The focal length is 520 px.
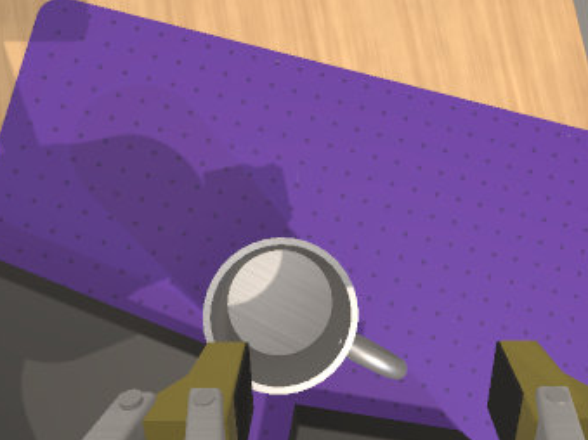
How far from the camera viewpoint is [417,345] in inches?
12.12

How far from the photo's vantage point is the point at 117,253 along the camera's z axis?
30.8 cm

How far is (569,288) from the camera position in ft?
1.029

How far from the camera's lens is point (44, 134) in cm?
31.2

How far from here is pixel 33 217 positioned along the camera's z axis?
12.13 inches

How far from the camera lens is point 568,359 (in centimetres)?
31.0

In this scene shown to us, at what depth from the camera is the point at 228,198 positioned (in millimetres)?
312

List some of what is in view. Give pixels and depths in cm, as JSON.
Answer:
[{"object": "mug", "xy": [290, 316], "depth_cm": 30.3}]
